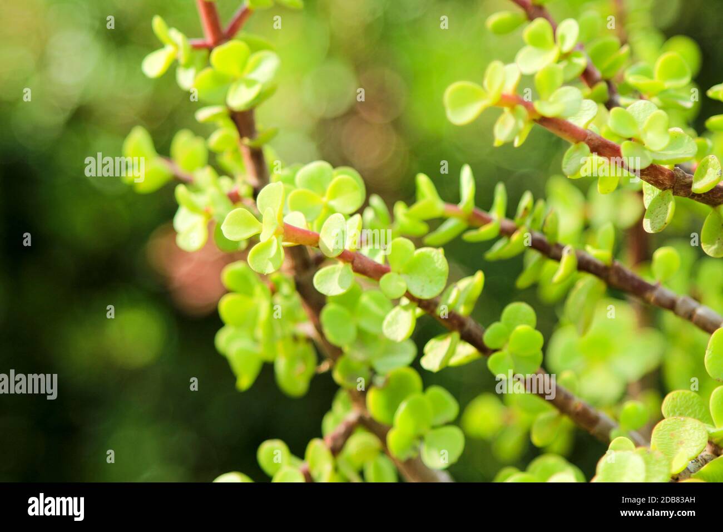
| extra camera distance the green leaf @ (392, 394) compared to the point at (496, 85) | 4.0 cm. |
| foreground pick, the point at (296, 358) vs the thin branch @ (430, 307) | The thin branch @ (430, 307). |
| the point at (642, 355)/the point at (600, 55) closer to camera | The point at (600, 55). |
